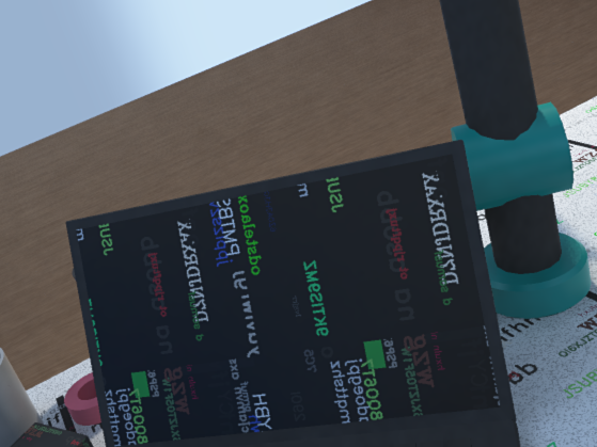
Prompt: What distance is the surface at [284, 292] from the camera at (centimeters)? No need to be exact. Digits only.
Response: 57

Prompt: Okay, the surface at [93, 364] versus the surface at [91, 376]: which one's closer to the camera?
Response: surface at [93, 364]

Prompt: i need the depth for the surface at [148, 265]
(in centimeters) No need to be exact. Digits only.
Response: 60

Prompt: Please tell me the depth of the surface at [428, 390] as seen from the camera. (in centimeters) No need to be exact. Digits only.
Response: 54

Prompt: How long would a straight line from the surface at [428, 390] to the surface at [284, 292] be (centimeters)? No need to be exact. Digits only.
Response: 13

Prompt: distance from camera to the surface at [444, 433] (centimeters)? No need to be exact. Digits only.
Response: 54

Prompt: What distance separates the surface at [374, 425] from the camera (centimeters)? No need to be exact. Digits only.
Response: 56

